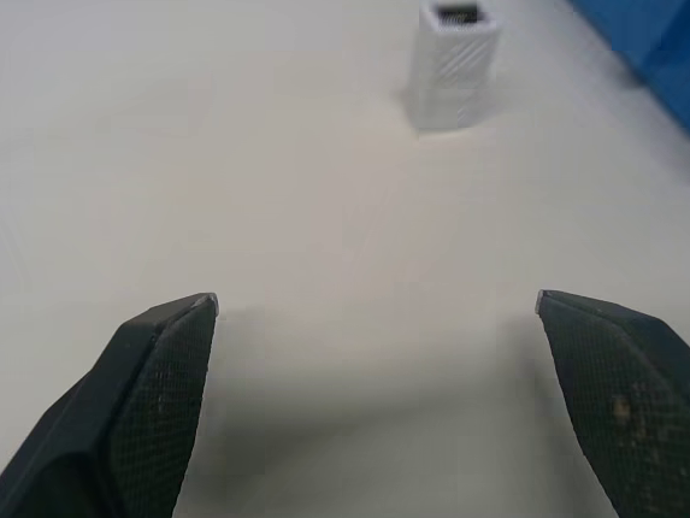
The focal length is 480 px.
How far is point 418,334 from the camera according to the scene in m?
0.11

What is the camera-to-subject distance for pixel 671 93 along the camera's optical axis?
170 millimetres

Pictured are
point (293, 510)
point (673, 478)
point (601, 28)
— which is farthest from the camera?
point (601, 28)

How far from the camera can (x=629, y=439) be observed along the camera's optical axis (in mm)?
70

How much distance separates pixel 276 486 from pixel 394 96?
13.4 centimetres

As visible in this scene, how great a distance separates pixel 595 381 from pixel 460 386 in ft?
0.10

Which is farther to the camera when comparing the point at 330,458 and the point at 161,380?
the point at 330,458

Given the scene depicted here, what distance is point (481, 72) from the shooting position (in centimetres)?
14.9

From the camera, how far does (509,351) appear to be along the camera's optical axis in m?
0.11

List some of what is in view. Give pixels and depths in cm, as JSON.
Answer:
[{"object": "white coupler", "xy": [450, 48], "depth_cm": 14.1}]

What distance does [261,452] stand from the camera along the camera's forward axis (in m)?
0.10

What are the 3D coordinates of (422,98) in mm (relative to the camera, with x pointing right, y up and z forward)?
(25, 52, 154)

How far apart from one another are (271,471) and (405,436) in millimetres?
28

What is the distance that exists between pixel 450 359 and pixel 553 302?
1.06 inches

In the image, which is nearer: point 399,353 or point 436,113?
point 399,353

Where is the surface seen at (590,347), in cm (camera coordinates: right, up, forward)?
(4.2, -1.5, 8.1)

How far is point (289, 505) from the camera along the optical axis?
0.09 metres

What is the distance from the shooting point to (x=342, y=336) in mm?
113
